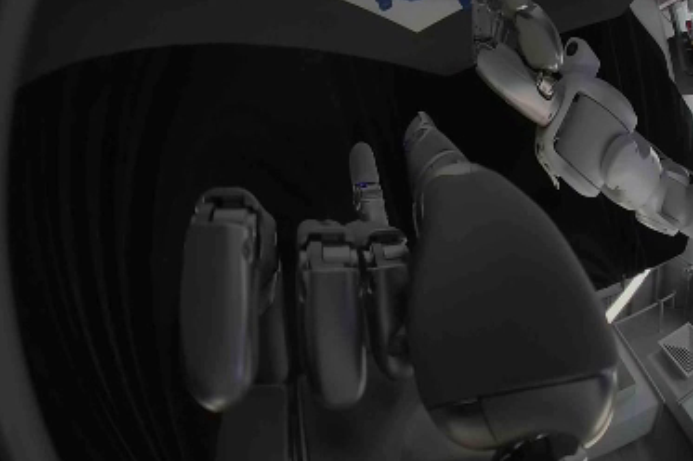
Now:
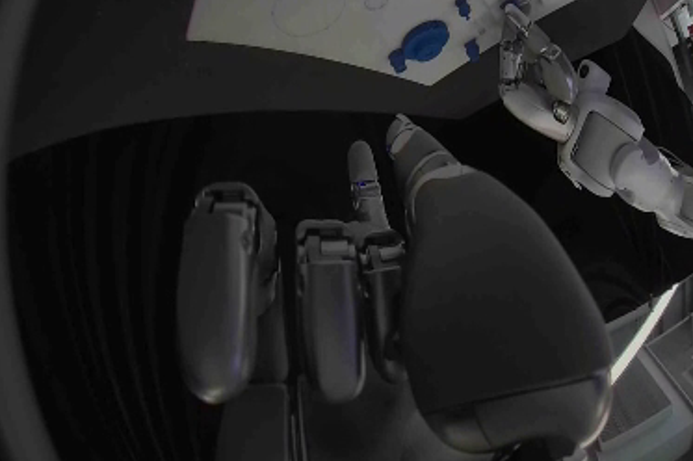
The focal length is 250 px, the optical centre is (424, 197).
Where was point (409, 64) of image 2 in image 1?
[395, 2]
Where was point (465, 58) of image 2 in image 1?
[457, 5]
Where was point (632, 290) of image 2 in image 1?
[606, 269]
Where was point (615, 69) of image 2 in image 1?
[608, 50]
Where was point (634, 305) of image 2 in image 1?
[606, 283]
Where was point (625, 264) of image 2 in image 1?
[601, 242]
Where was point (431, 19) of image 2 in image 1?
out of view
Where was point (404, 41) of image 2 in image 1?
out of view
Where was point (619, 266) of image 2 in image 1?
[595, 243]
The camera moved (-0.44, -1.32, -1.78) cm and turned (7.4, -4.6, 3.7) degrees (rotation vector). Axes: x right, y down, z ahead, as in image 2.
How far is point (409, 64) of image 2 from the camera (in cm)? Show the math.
Match in image 1: (395, 2)
Lens distortion: too large to triangulate
Depth by eye ≈ 35.6 cm
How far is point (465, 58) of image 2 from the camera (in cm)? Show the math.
Match in image 1: (457, 5)
Lens distortion: too large to triangulate
Depth by eye ≈ 41.1 cm
